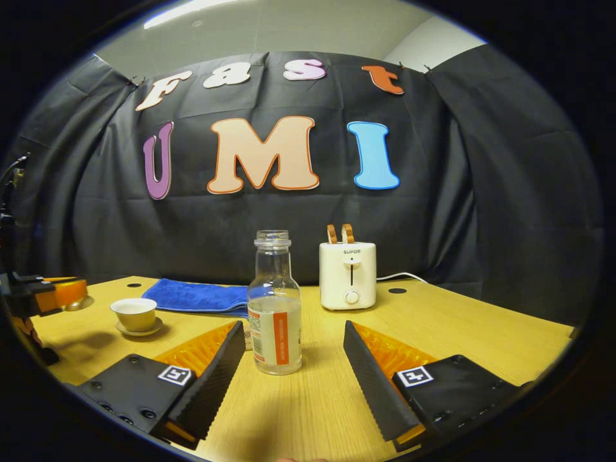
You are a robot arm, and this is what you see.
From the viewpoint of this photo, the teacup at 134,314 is two hundred five millimetres away.
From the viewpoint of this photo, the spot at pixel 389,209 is six hundred fifty-two millimetres away.
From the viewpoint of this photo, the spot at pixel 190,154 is six hundred thirty millimetres away.
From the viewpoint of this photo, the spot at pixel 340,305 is four hundred twenty-eight millimetres away.
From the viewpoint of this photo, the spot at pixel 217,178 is six hundred thirty-two millimetres away.
